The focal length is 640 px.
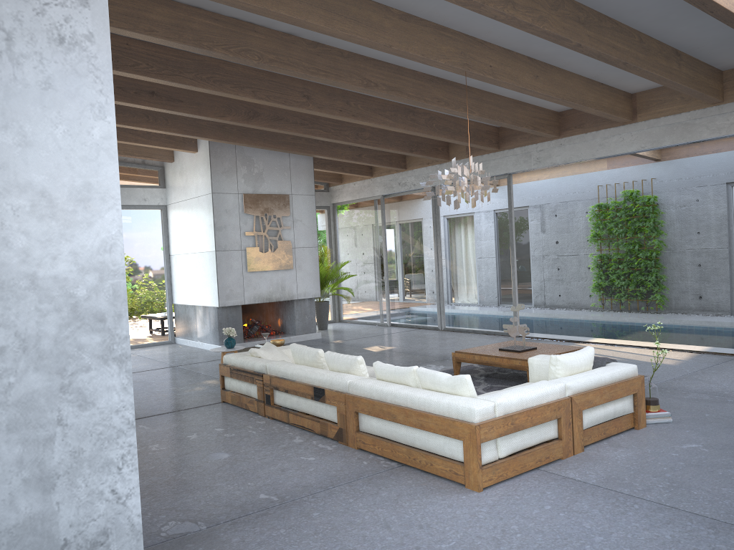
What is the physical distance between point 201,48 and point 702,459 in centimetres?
550

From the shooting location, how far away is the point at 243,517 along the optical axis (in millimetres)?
3760

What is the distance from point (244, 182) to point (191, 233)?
1418mm

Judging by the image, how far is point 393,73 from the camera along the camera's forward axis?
763cm

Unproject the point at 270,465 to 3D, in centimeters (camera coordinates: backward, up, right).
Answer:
(-466, -140, -71)

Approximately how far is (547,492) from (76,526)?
294cm

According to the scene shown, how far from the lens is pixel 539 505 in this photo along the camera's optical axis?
368 cm

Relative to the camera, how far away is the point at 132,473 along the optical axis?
5.84ft

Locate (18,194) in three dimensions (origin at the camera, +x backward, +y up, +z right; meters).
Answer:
(-1.61, 0.20, -0.89)

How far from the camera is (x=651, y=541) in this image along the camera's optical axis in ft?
10.4

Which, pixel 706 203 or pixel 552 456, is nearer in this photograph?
pixel 552 456

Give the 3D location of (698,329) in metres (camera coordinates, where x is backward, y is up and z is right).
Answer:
(-10.80, -0.93, 5.63)

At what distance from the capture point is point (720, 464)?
418cm

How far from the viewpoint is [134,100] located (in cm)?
807

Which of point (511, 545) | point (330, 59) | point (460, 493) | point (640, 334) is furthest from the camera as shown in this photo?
point (640, 334)

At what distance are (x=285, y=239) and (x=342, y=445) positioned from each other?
6.81 metres

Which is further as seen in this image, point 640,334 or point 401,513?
point 640,334

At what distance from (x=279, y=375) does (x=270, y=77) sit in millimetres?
3994

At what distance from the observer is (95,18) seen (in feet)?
5.68

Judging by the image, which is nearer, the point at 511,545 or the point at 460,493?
the point at 511,545

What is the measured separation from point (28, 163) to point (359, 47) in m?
5.99

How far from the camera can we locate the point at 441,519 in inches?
140

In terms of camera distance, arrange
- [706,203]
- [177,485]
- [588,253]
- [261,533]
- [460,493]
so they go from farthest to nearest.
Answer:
1. [588,253]
2. [706,203]
3. [177,485]
4. [460,493]
5. [261,533]
